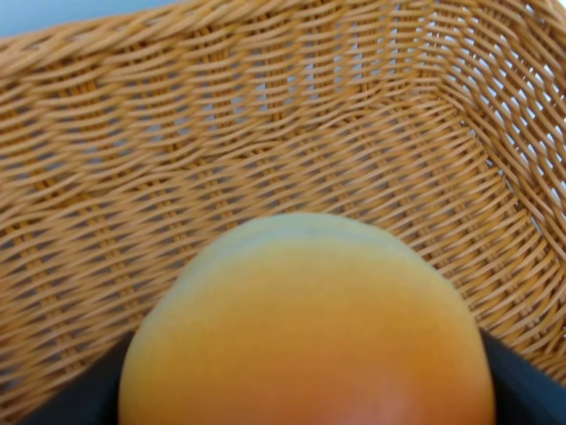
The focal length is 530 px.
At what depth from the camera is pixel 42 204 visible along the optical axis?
20.6 centimetres

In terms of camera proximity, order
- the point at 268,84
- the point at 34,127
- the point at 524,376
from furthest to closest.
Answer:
the point at 268,84, the point at 34,127, the point at 524,376

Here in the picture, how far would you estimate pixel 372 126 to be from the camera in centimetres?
26.0

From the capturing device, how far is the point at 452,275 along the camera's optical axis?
0.774 feet

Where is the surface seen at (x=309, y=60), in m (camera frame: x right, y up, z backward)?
(0.009, 0.066, -0.229)

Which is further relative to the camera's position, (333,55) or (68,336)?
(333,55)

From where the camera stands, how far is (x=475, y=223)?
0.817 feet

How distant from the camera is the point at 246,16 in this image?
202 mm

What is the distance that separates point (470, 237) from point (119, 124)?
0.159 metres

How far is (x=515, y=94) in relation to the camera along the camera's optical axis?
246 millimetres

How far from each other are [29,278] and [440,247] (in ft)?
0.555

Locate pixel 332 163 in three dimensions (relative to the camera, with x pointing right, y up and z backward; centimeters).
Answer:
(2.1, 2.4, -24.9)

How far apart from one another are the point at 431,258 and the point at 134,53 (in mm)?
148

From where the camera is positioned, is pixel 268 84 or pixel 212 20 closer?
pixel 212 20

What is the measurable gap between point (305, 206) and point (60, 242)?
0.100 metres

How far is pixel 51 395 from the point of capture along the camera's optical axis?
9.4cm

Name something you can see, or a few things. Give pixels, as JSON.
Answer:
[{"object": "red-orange fruit", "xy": [305, 328]}]

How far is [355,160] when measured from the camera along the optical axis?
0.825 feet
